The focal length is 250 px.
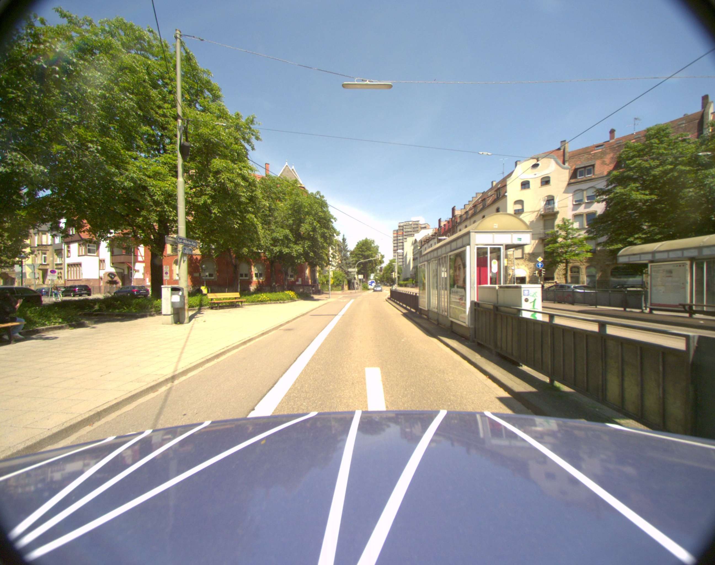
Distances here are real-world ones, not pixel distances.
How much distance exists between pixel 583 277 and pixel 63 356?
152ft

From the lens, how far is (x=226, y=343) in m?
6.87

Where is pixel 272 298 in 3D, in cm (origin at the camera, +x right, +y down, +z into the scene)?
(-603, 92, 1756)

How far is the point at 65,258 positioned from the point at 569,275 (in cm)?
8054

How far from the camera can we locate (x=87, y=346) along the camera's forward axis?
602 centimetres

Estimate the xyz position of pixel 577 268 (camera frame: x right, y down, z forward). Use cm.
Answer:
(2995, -237, 3436)

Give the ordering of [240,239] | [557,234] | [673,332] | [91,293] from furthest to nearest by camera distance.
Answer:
[91,293] → [557,234] → [240,239] → [673,332]

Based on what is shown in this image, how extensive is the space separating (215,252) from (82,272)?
32608 millimetres

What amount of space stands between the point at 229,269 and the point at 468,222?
4675 cm

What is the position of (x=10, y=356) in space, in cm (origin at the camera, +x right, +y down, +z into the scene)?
(-720, 146, 519)

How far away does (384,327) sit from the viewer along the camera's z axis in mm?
9244

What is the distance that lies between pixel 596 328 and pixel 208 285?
3580 centimetres

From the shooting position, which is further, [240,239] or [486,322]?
[240,239]

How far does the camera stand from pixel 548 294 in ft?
54.6

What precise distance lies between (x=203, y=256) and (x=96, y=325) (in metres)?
25.3

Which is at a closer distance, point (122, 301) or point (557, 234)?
point (122, 301)

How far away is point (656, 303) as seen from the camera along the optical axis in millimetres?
10321

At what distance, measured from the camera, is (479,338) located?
5615mm

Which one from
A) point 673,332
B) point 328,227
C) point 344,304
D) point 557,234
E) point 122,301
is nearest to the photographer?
point 673,332

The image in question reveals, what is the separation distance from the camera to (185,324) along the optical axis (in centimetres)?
870

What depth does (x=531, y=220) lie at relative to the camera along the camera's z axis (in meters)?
37.3

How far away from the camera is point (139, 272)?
41585 mm

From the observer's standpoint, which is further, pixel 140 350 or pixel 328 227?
pixel 328 227
